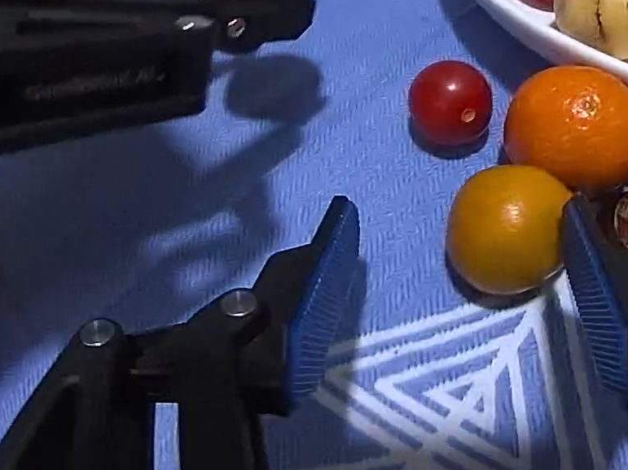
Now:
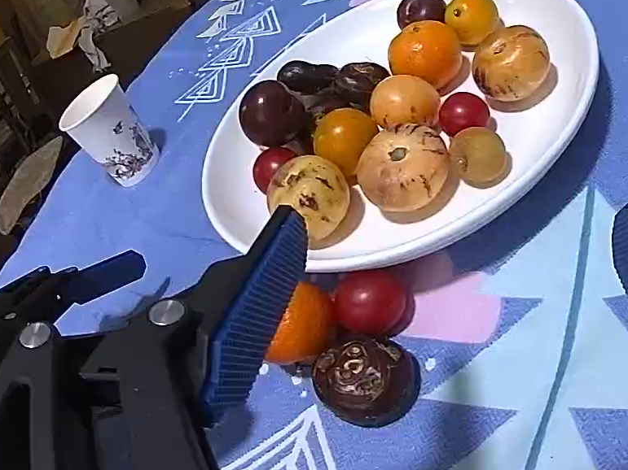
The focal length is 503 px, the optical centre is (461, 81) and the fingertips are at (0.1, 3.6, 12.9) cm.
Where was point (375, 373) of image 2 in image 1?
out of view
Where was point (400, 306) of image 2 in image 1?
out of view
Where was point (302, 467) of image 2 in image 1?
[529, 358]
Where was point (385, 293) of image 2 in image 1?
out of view
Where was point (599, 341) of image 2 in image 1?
out of view
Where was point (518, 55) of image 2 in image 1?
out of view
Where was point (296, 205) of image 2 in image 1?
out of view
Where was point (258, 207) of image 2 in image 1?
out of view
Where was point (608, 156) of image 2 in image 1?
out of view
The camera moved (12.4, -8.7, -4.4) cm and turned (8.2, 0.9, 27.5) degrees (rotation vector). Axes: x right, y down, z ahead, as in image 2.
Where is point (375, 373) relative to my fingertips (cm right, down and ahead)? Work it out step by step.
In image 1: out of view, so can't triangulate
Estimated depth ≈ 17.3 cm
Right of the camera ≈ -3.4 cm
Down from the camera ≈ 11.6 cm
Offset = (right, down, depth) - fingertips = (-3.4, 11.6, 17.3) - (0.1, 3.6, 12.9) = (-3.5, 8.0, 4.4) cm
If I closed now, would that point be between the fingertips? no
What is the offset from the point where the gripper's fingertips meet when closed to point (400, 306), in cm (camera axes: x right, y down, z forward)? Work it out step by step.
In image 1: out of view, so can't triangulate
Estimated depth ≈ 20.1 cm
Right of the camera ≈ -2.7 cm
Down from the camera ≈ 9.7 cm
Offset = (right, down, depth) - fingertips = (-2.7, 9.7, 20.1) - (0.1, 3.6, 12.9) = (-2.8, 6.1, 7.2) cm
If I closed now, would that point be between the fingertips? no
